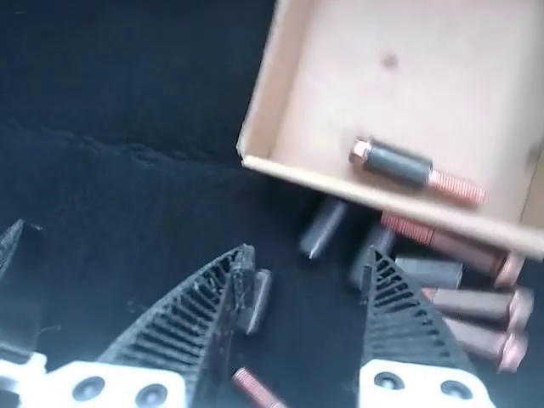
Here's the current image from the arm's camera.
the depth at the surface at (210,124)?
280 mm
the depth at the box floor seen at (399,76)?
243 mm
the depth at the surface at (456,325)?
214 mm
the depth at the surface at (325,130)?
251 mm
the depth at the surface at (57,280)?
304 mm
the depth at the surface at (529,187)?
217 mm
